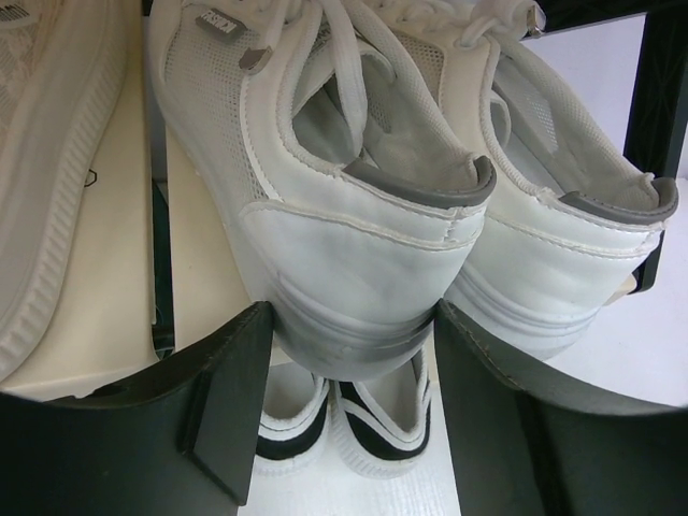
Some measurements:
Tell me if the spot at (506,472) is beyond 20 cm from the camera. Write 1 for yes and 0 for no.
0

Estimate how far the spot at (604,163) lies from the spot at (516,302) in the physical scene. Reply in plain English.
Straight-line distance, the spot at (516,302) to the spot at (604,163): 6.4 cm.

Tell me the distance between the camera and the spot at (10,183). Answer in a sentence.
The spot at (10,183) has a depth from the camera of 12.7 cm.

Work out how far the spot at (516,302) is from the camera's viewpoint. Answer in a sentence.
The camera's distance to the spot at (516,302) comes out to 14.6 cm.

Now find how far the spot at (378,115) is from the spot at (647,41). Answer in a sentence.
The distance separating the spot at (647,41) and the spot at (378,115) is roughly 16.8 cm.

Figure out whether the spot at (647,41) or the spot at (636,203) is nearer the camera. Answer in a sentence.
For the spot at (636,203) versus the spot at (647,41), closer to the camera is the spot at (636,203).

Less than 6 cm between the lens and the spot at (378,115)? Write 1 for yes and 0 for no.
0

